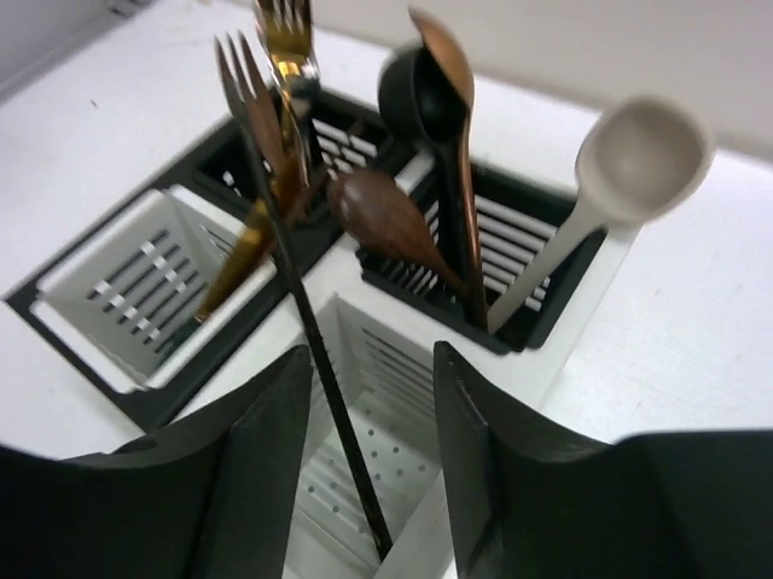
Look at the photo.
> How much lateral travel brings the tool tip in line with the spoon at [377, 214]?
Something like 0.1cm right.
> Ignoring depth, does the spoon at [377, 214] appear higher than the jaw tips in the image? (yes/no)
Yes.
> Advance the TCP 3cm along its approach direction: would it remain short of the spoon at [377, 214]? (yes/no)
Yes
